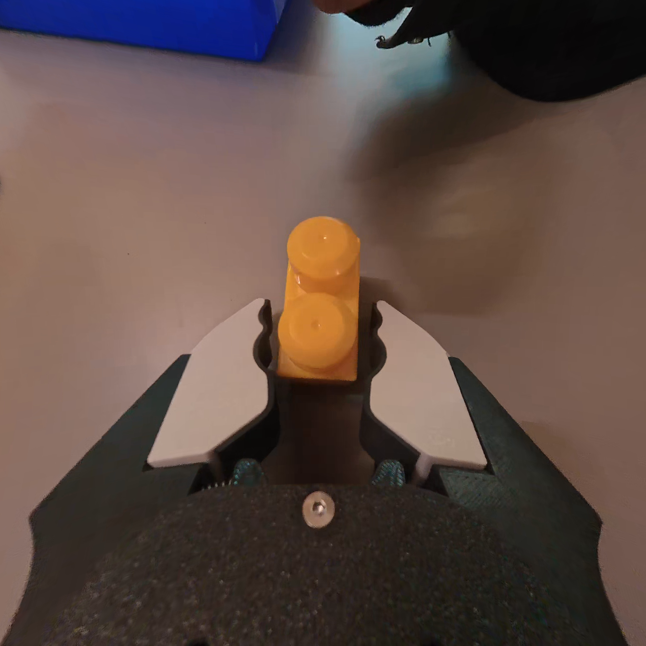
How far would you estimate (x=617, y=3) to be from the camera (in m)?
0.171

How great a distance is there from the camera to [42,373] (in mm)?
145

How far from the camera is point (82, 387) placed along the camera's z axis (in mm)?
143

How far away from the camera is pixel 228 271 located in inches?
6.29

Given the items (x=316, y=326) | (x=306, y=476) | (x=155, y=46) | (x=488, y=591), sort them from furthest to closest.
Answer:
(x=155, y=46), (x=306, y=476), (x=316, y=326), (x=488, y=591)

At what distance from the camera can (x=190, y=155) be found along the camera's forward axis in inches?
7.25

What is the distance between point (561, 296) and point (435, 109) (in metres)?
0.151

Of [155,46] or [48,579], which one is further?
[155,46]

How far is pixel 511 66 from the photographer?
7.31 inches

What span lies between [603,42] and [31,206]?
389mm

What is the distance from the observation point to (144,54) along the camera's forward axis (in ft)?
0.698

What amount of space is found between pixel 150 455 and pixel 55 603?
2.4 cm

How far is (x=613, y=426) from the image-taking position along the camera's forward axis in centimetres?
13.2

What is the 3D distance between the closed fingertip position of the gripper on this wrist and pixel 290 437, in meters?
0.068

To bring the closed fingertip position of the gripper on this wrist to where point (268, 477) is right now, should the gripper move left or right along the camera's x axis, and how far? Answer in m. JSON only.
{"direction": "left", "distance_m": 0.025}

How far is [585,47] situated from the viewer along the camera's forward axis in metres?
0.179

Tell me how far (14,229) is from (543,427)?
0.323 m

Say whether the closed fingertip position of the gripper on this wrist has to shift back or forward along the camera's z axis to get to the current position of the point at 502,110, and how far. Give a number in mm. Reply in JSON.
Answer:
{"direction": "forward", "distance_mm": 45}

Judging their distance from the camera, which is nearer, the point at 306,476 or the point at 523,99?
the point at 306,476

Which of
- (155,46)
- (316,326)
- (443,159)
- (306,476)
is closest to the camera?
(316,326)

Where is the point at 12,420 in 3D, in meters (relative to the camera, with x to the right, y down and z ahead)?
(-0.159, 0.050, 0.139)

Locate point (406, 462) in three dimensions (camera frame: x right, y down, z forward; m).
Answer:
(0.020, 0.033, 0.065)

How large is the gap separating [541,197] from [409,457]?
0.190 m

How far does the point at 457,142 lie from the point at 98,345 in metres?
0.254

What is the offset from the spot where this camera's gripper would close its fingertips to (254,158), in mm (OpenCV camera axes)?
(-45, -101, 39)

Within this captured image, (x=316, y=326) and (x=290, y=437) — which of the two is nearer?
(x=316, y=326)

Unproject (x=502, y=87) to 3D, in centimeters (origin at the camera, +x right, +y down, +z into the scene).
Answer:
(12.8, -16.9, 19.4)
